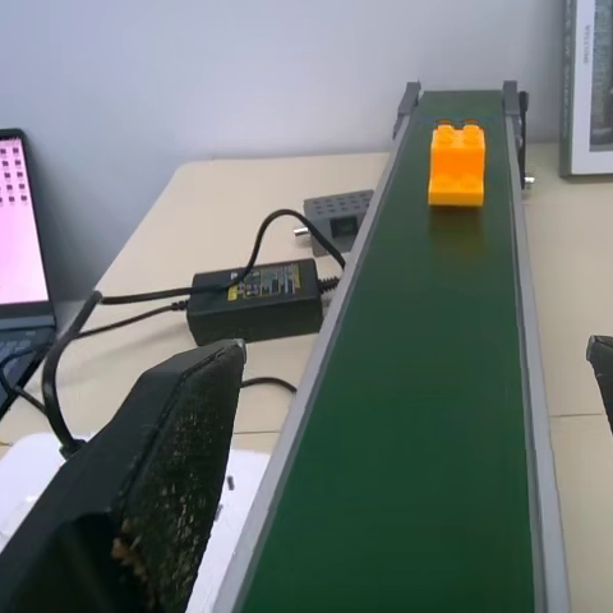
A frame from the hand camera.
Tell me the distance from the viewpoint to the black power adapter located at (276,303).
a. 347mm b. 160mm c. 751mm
a. 347mm
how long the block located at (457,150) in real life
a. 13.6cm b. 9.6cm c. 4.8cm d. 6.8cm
c. 4.8cm
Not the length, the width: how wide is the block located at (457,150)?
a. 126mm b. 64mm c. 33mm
c. 33mm
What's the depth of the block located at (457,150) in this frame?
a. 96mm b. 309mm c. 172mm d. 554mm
b. 309mm
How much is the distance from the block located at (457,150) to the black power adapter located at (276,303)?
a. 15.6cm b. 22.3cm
a. 15.6cm
